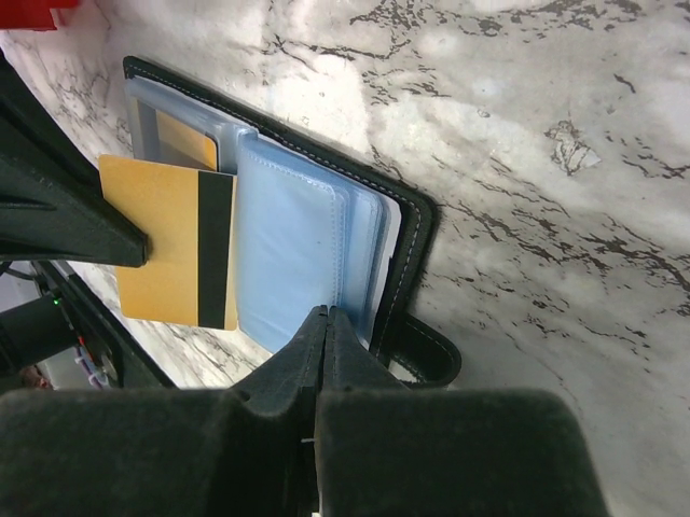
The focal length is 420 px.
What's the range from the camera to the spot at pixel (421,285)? Maybe 5.2 inches.
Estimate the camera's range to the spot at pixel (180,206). It's 6.5 inches away.
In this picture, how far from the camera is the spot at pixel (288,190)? I'd estimate 5.4 inches.
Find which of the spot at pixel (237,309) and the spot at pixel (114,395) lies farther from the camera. The spot at pixel (237,309) is further.
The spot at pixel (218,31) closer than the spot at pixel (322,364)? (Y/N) N
